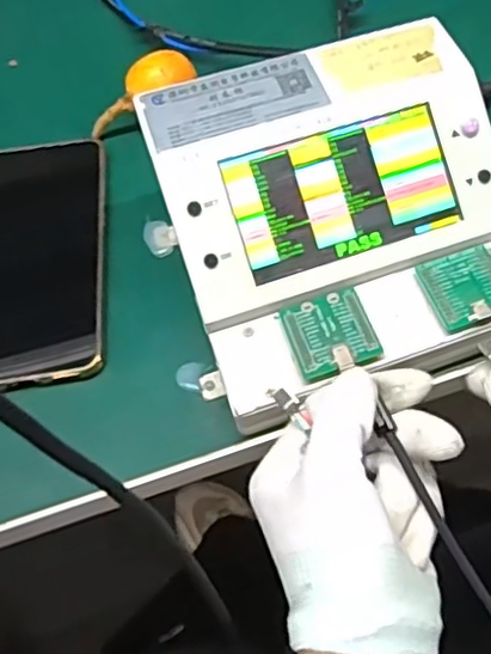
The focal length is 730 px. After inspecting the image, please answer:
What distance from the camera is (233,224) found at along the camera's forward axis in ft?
1.161

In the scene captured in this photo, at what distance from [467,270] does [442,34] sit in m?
0.128

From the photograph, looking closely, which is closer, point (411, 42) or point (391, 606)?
point (391, 606)

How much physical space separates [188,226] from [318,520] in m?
0.149

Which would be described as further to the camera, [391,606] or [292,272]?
[292,272]

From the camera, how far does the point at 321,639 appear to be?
27.3 cm

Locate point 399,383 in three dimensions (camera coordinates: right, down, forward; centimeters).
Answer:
(6.9, 2.5, 32.2)

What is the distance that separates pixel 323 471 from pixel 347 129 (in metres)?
0.169

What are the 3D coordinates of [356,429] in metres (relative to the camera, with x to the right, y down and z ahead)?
(0.046, 0.042, 0.300)

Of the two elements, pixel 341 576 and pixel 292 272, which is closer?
pixel 341 576

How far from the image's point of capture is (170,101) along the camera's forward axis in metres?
0.365

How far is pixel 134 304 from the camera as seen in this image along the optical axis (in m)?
0.421

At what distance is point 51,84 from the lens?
20.33 inches

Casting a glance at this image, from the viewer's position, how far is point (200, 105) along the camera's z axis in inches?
14.23

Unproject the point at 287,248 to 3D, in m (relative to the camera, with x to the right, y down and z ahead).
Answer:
(0.021, -0.039, 0.358)

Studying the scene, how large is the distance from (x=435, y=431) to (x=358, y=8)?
324mm

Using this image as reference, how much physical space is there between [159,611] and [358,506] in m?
0.391

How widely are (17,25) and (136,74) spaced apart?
0.150 meters

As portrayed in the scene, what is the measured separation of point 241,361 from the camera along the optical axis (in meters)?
0.353

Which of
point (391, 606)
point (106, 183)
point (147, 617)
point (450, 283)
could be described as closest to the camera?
point (391, 606)

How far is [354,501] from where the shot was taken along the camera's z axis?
0.282 m

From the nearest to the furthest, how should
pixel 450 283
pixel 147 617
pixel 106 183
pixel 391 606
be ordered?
pixel 391 606
pixel 450 283
pixel 106 183
pixel 147 617

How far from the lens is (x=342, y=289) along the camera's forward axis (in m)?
0.359
